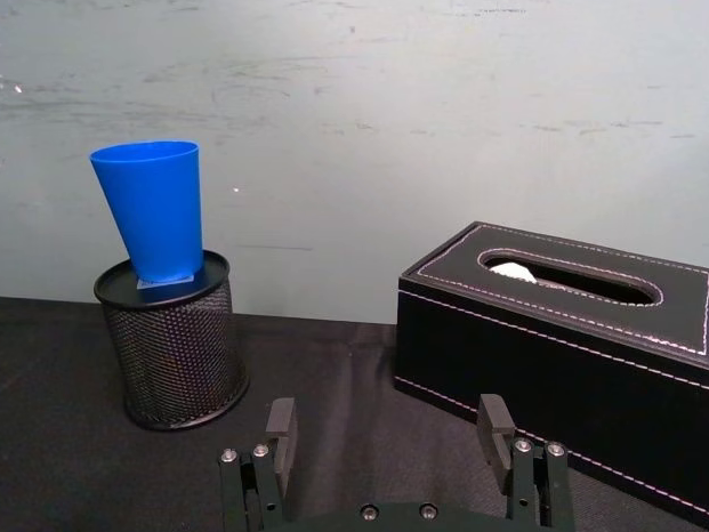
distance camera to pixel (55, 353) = 37.9 cm.
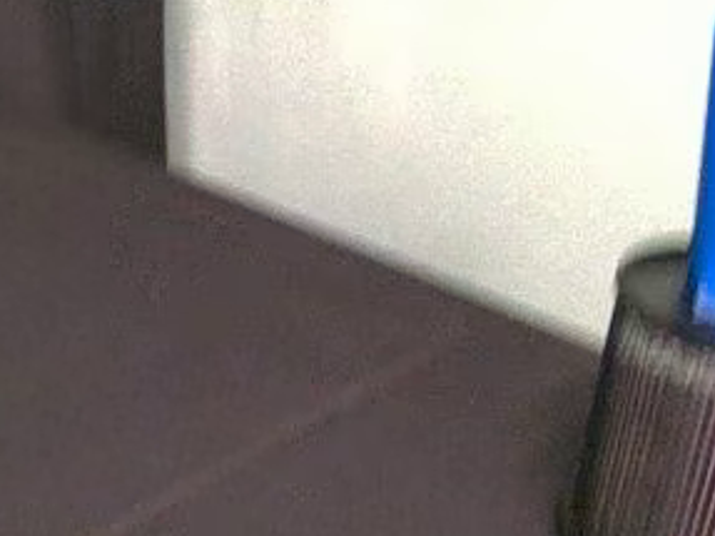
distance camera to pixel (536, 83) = 77.7 cm.
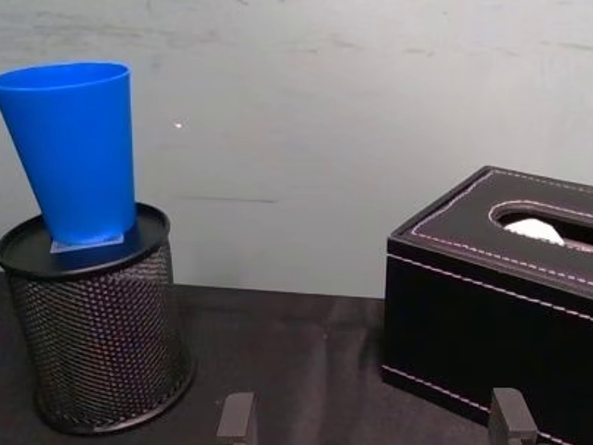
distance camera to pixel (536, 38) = 54.3 cm.
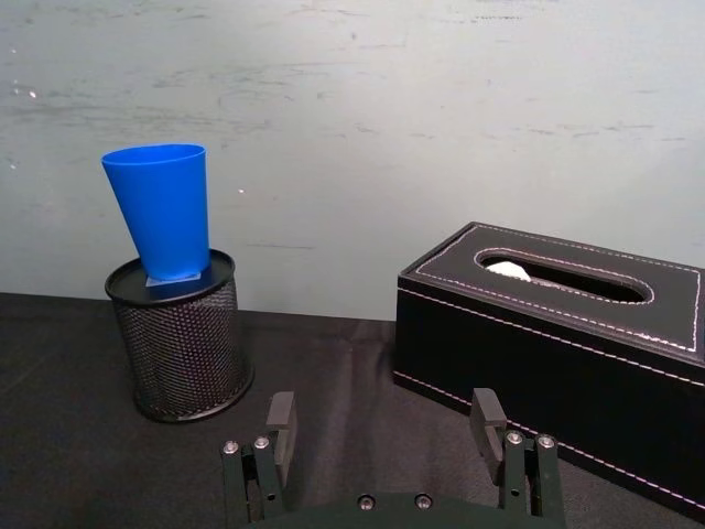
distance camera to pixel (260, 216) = 67.9 cm.
